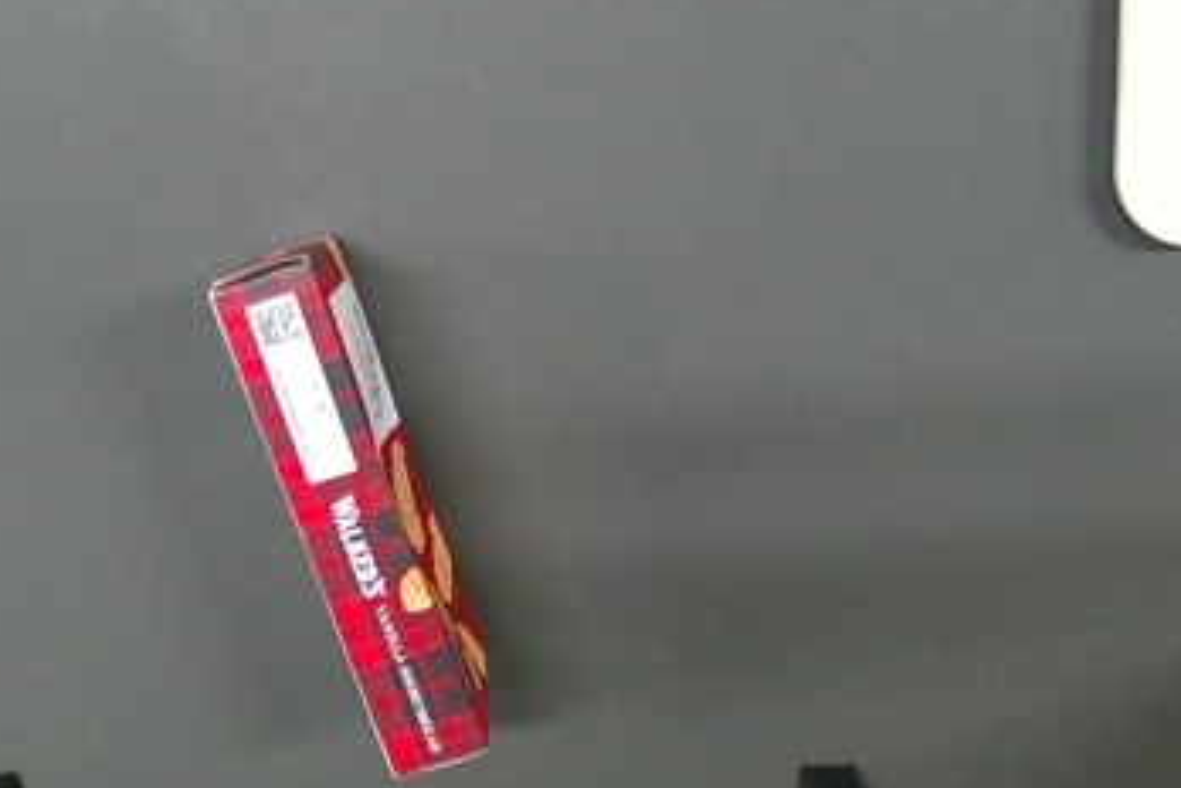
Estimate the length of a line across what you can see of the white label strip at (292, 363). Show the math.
Real size ≈ 7.3 cm
Endpoints: (270, 301), (333, 476)
Apparent size = √((333 − 270)² + (476 − 301)²) = 186 px
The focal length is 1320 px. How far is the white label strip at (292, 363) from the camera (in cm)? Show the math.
Distance from the camera = focal length × real size / apparent size = 1320 × 7.3 / 186 = 51.8 cm
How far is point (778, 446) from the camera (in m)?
0.607
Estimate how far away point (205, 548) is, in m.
0.621
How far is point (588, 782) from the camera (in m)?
0.641
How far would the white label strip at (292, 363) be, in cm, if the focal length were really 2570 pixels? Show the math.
Distance from the camera = focal length × real size / apparent size = 2570 × 7.3 / 186 = 100.9 cm
